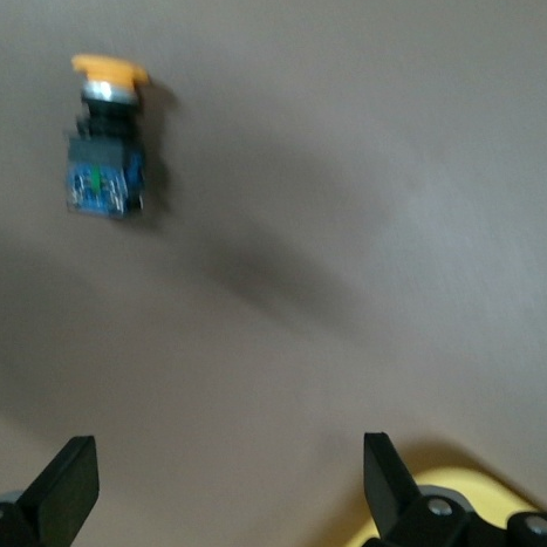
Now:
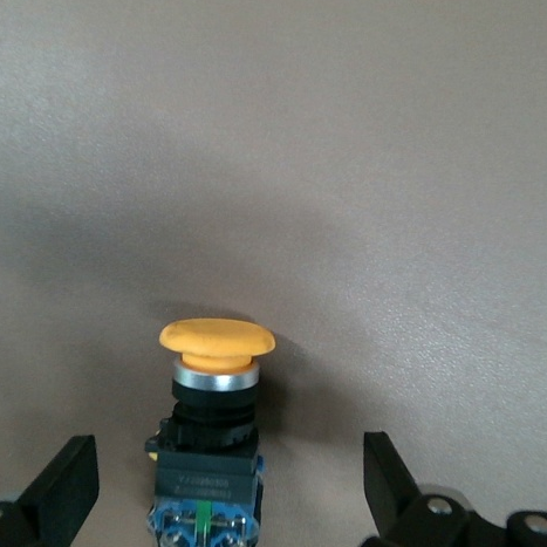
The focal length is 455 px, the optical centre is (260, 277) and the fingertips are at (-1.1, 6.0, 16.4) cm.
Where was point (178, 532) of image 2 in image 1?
[81, 185]
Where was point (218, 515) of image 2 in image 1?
[103, 175]
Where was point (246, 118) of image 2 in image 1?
out of view
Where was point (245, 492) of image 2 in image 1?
[118, 160]
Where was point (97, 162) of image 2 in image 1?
out of view
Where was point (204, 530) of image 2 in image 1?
[96, 185]
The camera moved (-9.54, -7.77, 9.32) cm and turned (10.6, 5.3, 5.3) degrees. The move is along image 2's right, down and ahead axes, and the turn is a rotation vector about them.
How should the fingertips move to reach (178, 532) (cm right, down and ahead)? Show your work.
In image 1: (81, 185)
Lens distortion: small
Without the rotation = (81, 185) rotated by (-10.6, -5.3, -5.3) degrees = (30, 288)
Parallax in y = 288 - 532 = -244 px
Pixels from centre = 288 - 277 = 11 px
Depth = (focal length * move down - pixels from centre * move ahead) / parallax = (455 * (-7.77) - 11 * 9.32) / (-244) = (-3535.35 - 102.52) / (-244) = -3637.87 / (-244) = 14.9 cm
Right of the camera ~ -2.7 cm
Down from the camera ~ 8.5 cm
Offset = (right, down, depth) - fingertips = (-2.7, 8.5, 14.9) - (-1.1, 6.0, 16.4) = (-1.6, 2.5, -1.5) cm
Between the fingers? no
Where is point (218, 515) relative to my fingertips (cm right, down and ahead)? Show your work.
In image 1: (103, 175)
Lens distortion: small
Without the rotation = (103, 175) rotated by (-10.6, -5.3, -5.3) degrees = (53, 276)
Parallax in y = 276 - 515 = -239 px
Pixels from centre = 276 - 277 = -1 px
Depth = (focal length * move down - pixels from centre * move ahead) / parallax = (455 * (-7.77) - (-1) * 9.32) / (-239) = (-3535.35 - (-9.32)) / (-239) = -3526.03 / (-239) = 14.8 cm
Right of the camera = (x - centre x) * depth / focal length = (218 - 260) * 14.8 / 455 = -1.4 cm
Down from the camera = (y - centre y) * depth / focal length = (515 - 277) * 14.8 / 455 = 7.7 cm
Offset = (right, down, depth) - fingertips = (-1.4, 7.7, 14.8) - (-1.1, 6.0, 16.4) = (-0.3, 1.7, -1.6) cm
Between the fingers? maybe
